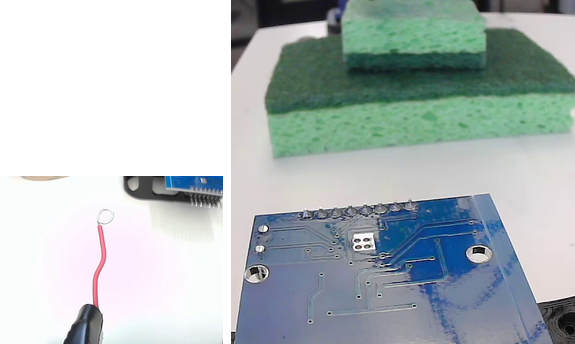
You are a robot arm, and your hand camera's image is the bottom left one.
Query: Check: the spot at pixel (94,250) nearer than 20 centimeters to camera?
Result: no
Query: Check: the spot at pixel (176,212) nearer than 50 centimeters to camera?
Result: yes
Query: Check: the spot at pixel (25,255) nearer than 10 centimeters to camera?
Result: no
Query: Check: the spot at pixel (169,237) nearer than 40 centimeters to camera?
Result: yes
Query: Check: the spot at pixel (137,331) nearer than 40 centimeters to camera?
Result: yes
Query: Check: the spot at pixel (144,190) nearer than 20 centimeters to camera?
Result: no
